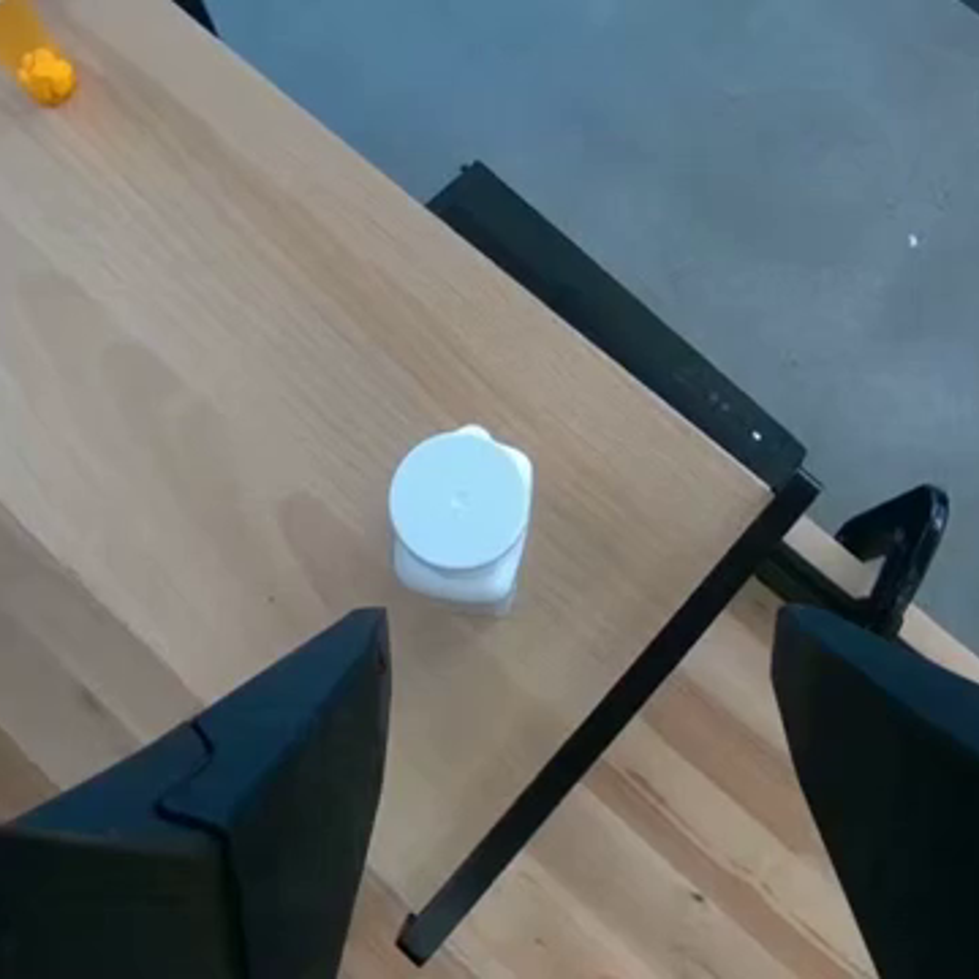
### how wide is the white bottle at (458, 518), more than 0.07 metres?
no

### how far away is the white bottle at (458, 518) from the camera in this shot
(in metres)
0.242

